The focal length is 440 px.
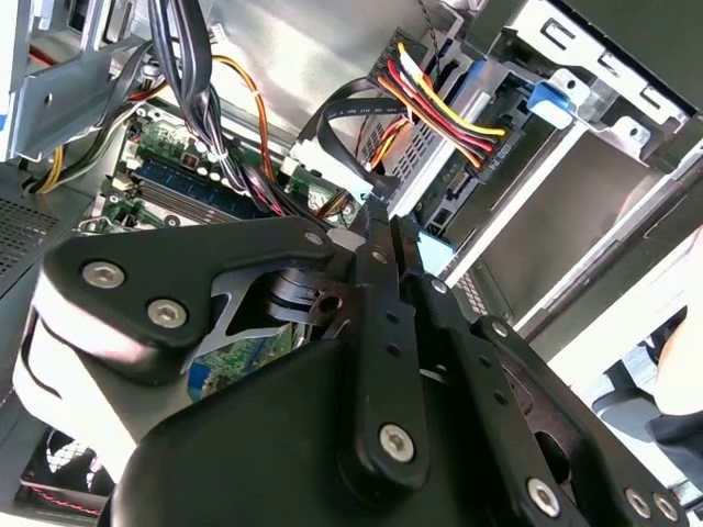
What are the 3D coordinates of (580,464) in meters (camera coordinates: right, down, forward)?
(0.046, 0.041, 0.087)

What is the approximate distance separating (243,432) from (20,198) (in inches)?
12.59

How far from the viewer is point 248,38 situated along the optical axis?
0.285m

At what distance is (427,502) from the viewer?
0.210 ft

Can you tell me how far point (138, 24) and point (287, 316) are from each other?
19.9cm

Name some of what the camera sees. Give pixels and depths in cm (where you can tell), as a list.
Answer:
- black flat wire (352, 103)
- black plug (497, 154): 16.7 cm

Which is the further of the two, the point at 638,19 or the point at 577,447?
the point at 638,19

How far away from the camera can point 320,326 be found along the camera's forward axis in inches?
4.41

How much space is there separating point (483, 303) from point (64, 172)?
0.295 m

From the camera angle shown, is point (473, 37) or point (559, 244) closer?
point (473, 37)

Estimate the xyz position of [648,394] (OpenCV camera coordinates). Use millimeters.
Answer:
(498, 222, 718)

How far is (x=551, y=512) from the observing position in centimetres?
6.2

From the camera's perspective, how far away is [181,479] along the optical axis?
52 mm

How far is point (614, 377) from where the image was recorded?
76.1cm

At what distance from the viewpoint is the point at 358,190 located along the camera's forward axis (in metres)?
0.159

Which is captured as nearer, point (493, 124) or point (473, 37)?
point (473, 37)

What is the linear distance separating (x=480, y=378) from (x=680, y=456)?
693 millimetres

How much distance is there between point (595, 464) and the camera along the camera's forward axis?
83mm
